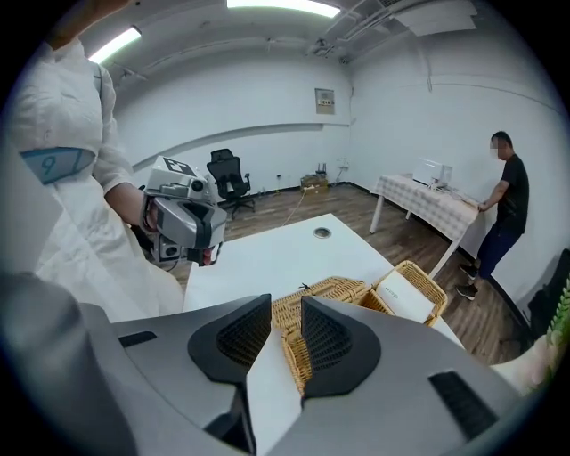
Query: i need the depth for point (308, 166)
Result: I'd estimate 282 centimetres.
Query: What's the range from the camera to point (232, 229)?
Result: The camera is 201 centimetres from point (232, 229).
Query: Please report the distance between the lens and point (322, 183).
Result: It's 282 centimetres away.
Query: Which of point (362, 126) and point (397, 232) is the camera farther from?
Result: Point (362, 126), it's more distant.
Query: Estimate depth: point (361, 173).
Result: Estimated at 263 centimetres.
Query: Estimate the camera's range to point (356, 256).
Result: The depth is 38 centimetres.
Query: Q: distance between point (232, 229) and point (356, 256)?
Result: I get 193 centimetres.
